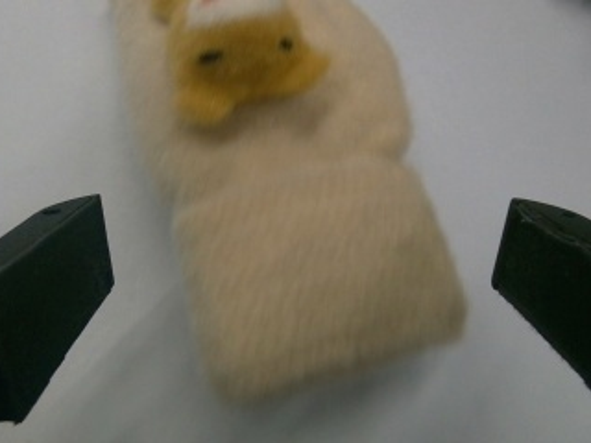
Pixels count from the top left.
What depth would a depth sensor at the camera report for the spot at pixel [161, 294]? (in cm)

13.0

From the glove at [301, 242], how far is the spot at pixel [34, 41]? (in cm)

15.2

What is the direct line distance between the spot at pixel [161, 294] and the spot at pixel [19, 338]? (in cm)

7.2

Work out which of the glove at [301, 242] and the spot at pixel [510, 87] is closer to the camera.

glove at [301, 242]

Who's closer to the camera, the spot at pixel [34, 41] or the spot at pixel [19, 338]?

spot at pixel [19, 338]

